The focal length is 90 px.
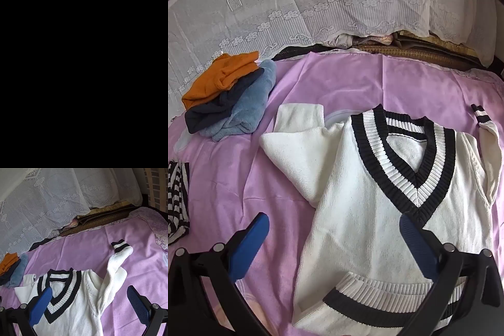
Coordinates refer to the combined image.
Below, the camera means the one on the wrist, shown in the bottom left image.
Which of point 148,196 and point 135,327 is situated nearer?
point 135,327

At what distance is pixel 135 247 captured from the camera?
1.129 ft

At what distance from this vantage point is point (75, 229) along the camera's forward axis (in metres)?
0.69

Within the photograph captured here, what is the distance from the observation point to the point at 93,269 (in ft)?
1.15

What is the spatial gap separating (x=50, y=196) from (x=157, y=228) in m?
0.69

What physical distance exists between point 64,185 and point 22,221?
44.2 cm

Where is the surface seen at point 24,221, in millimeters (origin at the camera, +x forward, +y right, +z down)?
(641, -499, -264)

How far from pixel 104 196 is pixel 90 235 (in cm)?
31.3

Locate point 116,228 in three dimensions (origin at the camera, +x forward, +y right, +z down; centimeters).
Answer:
(47.1, 17.3, -13.2)

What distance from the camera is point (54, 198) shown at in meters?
0.55

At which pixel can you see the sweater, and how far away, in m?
(74, 308), 0.234 m

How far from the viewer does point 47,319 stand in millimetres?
227

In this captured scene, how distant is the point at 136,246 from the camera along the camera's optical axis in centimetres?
34.2

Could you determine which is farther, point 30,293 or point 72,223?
point 72,223

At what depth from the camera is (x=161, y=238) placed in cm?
30.5

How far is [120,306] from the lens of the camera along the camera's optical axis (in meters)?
0.20

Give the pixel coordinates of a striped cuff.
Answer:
(119,245)

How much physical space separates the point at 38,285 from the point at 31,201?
61.5cm

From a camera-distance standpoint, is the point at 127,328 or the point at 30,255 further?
the point at 30,255

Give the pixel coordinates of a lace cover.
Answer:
(36, 202)
